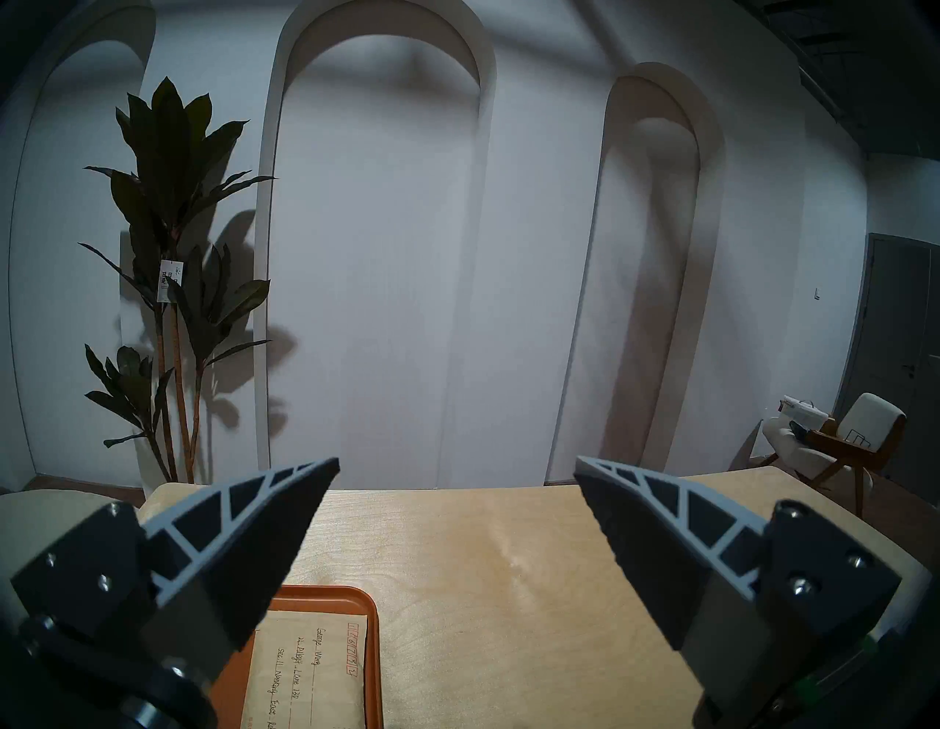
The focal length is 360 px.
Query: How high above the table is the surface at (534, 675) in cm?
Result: approx. 0.0 centimeters
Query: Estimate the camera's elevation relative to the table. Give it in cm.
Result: approx. 32.4 centimeters
